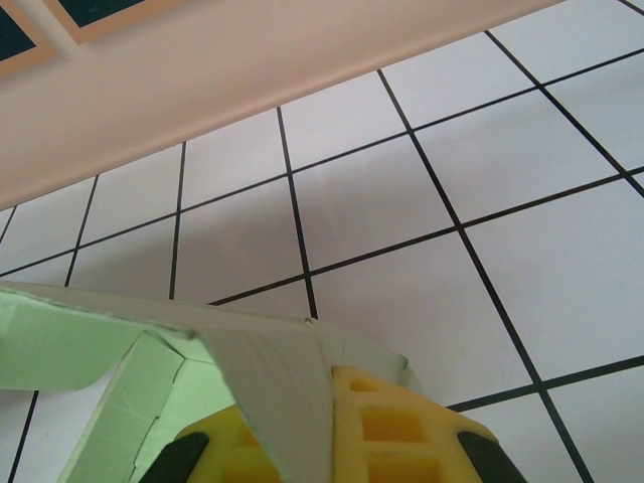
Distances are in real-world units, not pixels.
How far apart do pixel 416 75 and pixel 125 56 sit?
26.1 centimetres

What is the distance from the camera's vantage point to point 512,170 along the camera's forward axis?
258 mm

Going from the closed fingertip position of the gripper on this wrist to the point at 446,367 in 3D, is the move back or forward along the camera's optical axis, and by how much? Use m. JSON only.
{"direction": "forward", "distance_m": 0.107}

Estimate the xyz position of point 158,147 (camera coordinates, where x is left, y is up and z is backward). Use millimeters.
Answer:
(165, 100, -401)

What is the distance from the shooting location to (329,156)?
31.7 cm

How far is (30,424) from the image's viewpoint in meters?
0.253

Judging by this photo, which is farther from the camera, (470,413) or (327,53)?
(327,53)

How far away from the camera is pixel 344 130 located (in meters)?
0.331

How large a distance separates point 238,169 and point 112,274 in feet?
0.435

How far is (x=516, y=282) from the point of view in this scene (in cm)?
21.5

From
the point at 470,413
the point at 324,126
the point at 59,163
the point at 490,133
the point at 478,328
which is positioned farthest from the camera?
the point at 59,163

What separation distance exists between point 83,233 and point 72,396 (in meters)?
0.157

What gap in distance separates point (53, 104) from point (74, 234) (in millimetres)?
132

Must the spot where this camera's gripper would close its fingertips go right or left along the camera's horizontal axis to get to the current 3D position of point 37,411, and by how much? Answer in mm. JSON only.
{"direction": "left", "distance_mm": 188}

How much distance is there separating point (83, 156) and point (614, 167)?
1.547 feet

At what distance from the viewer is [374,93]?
348mm

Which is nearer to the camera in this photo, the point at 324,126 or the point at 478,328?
the point at 478,328

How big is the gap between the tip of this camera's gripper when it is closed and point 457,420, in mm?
34

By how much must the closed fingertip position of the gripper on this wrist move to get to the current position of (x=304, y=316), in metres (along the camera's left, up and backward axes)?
(0.013, -0.008, -0.148)

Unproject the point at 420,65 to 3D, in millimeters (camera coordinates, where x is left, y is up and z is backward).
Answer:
(-87, 160, -351)

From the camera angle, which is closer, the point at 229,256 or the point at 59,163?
the point at 229,256

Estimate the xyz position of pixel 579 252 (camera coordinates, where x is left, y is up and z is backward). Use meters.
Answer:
(-0.140, -0.003, -0.214)

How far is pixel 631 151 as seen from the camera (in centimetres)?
24.0

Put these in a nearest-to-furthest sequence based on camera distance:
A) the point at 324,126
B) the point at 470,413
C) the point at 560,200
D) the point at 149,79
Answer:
the point at 470,413, the point at 560,200, the point at 324,126, the point at 149,79

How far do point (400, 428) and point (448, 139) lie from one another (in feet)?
0.846

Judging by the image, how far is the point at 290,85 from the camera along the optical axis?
39.2 centimetres

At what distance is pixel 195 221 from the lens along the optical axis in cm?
31.9
